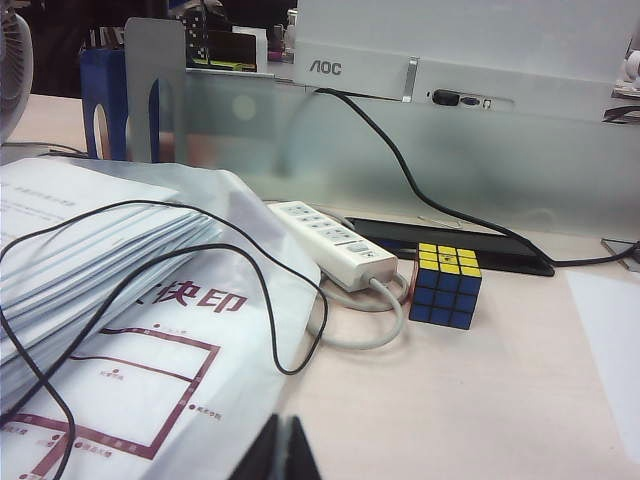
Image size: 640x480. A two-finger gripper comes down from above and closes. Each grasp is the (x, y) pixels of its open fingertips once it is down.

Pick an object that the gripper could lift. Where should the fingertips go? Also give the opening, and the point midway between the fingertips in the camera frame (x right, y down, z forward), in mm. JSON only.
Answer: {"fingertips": [[401, 279], [481, 292]], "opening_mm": 79, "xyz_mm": [111, 44, 448]}

